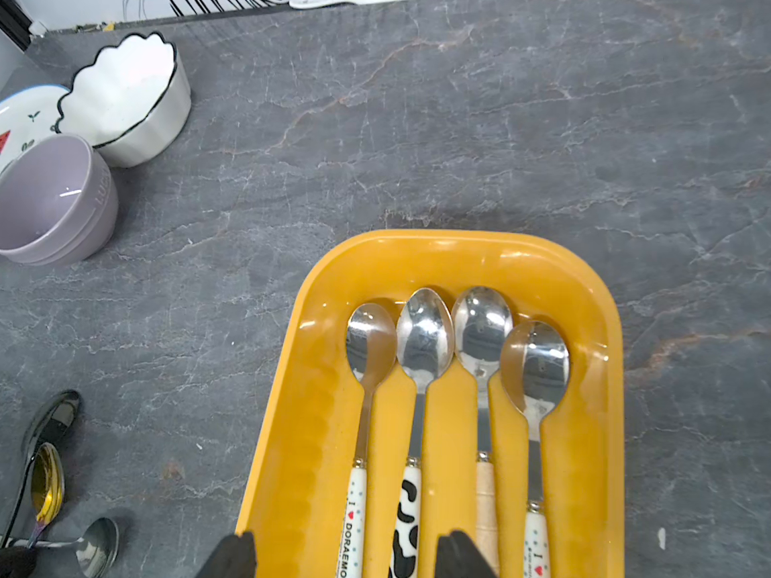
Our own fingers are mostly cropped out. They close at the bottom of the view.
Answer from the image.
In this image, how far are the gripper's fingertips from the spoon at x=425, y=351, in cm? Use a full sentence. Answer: The straight-line distance between the gripper tips and the spoon at x=425, y=351 is 18.5 centimetres.
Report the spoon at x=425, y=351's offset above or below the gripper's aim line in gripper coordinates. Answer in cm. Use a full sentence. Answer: For the arm to point straight at the spoon at x=425, y=351, its up/down shift in the gripper frame is 6.1 centimetres down.
